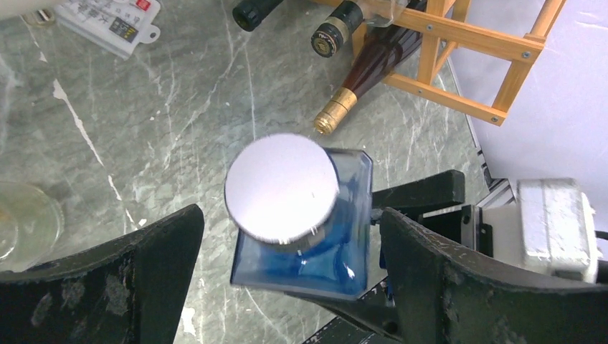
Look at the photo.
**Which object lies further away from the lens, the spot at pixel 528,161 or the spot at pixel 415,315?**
the spot at pixel 528,161

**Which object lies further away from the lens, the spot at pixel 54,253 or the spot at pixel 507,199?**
the spot at pixel 507,199

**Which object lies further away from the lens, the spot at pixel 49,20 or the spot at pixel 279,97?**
the spot at pixel 279,97

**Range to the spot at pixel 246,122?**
414 mm

